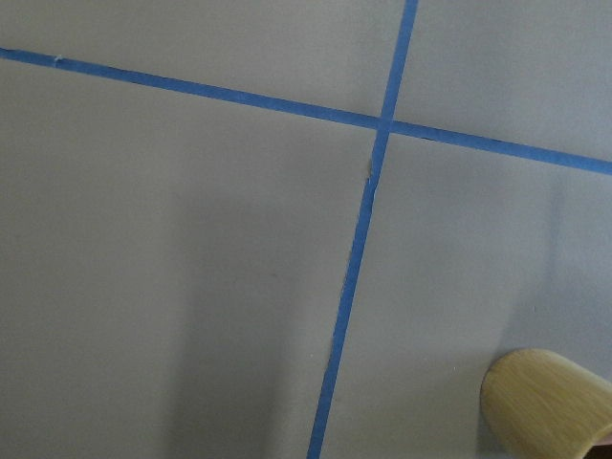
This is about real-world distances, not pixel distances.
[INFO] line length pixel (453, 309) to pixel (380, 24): 23.9 centimeters
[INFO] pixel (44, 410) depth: 37.6 centimeters
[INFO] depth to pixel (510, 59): 35.5 centimeters
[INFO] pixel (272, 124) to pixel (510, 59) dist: 19.9 centimeters
